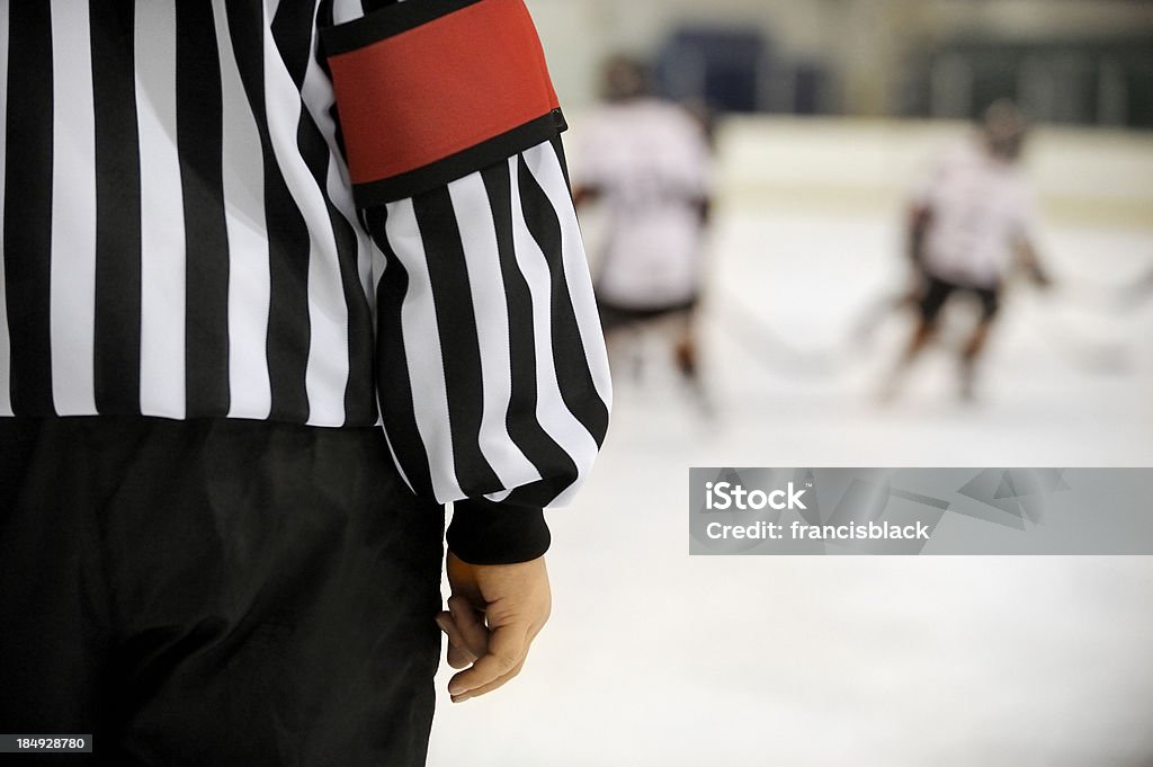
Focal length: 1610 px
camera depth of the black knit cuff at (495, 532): 1.55 meters
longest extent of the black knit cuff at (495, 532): 0.10 meters
